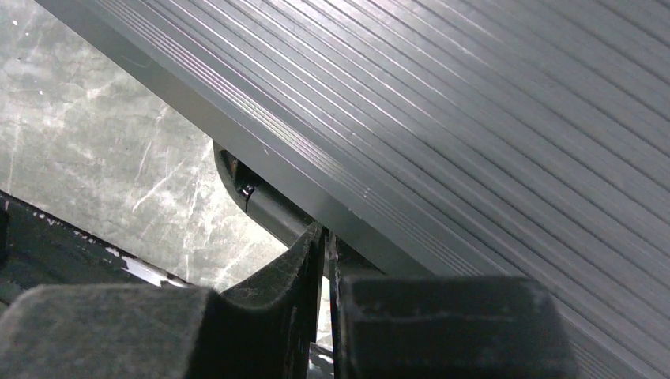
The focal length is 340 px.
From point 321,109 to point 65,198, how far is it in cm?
24.3

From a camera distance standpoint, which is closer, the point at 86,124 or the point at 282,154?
the point at 282,154

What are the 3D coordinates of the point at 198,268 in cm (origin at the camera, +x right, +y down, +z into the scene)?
(-9.0, 5.1, 21.7)

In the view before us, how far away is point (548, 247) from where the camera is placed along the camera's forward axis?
0.258ft

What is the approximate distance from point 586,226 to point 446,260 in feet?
0.11

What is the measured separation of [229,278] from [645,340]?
0.20 metres

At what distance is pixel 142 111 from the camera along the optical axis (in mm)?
206

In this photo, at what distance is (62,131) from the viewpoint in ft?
0.73

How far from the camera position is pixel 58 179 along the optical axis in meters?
0.23

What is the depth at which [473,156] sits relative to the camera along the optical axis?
79 mm

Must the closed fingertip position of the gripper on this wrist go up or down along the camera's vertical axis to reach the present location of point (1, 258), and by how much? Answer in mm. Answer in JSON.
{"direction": "down", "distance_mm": 34}

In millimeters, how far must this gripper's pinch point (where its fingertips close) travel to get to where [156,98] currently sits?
136

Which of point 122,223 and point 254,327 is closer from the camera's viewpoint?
point 254,327

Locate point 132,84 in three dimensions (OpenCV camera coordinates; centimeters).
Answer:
(-12.6, -6.2, 20.4)

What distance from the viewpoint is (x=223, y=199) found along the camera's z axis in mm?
204

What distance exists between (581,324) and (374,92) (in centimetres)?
7.3

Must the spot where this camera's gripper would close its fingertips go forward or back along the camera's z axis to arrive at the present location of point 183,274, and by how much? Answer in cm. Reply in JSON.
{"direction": "forward", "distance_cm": 7.1}

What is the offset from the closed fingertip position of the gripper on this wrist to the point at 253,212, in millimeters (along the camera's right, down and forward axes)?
(-38, -7, 20)

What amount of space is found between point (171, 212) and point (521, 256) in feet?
0.66

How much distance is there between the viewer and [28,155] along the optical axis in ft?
0.77

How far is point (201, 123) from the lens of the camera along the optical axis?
9.1 cm

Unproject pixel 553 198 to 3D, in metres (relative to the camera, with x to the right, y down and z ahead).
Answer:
(0.049, 0.002, 0.079)

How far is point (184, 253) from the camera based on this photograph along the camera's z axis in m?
0.22

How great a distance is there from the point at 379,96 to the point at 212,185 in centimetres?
15.3

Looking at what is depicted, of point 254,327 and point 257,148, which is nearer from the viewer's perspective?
point 254,327

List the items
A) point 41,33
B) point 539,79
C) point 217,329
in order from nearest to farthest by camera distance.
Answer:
point 217,329, point 539,79, point 41,33

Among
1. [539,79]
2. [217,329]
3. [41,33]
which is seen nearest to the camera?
[217,329]
